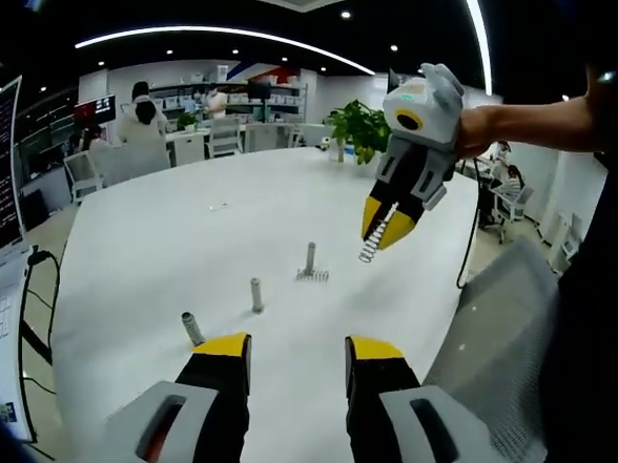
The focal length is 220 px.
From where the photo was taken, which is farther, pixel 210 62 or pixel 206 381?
pixel 210 62

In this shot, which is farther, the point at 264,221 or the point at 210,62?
the point at 210,62

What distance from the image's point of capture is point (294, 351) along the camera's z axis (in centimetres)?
24.4

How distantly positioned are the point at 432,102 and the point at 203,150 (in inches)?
120.18

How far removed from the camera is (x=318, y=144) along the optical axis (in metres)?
1.591

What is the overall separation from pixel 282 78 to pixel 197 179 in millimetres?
6736

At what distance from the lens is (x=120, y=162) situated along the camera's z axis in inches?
31.75

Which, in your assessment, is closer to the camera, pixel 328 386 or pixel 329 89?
pixel 328 386

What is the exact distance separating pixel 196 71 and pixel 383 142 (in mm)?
5907

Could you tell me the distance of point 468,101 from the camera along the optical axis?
376.1cm

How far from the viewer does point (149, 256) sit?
0.358m

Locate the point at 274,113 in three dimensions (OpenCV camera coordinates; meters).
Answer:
(-1.001, -3.528, 5.945)

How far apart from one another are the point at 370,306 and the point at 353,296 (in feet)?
0.102

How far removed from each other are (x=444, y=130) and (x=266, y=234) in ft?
1.268

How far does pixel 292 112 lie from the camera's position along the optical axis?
6.291 meters

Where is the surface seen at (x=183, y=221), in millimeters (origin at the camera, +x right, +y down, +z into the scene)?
(-310, -27, 488)

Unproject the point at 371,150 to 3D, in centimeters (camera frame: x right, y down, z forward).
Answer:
(26.2, -33.8, 86.1)

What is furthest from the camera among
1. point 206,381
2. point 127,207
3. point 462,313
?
point 127,207

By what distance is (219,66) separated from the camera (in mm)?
4166

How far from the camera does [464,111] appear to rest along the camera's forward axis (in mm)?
189

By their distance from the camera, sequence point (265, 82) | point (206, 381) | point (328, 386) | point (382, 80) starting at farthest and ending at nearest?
point (382, 80) > point (265, 82) > point (328, 386) > point (206, 381)

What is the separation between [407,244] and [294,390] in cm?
40.2

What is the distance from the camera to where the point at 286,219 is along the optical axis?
0.530 metres
